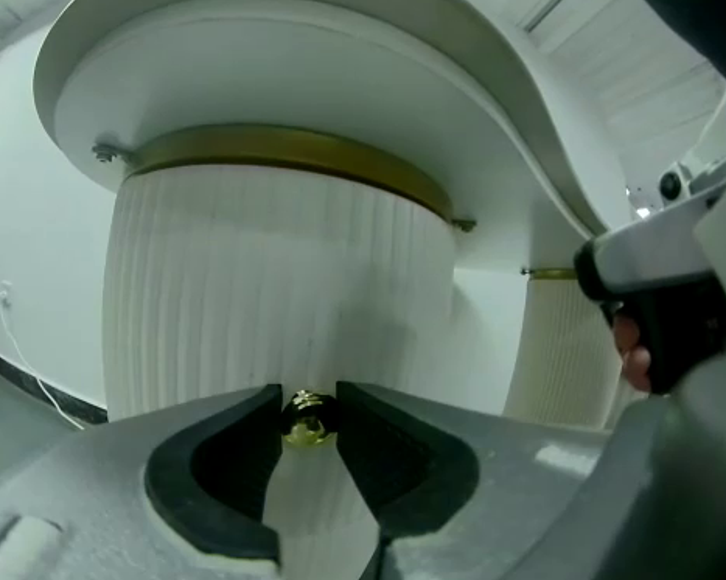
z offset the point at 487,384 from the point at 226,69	65.4 cm
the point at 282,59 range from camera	7.5 cm
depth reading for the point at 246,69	7.7 cm
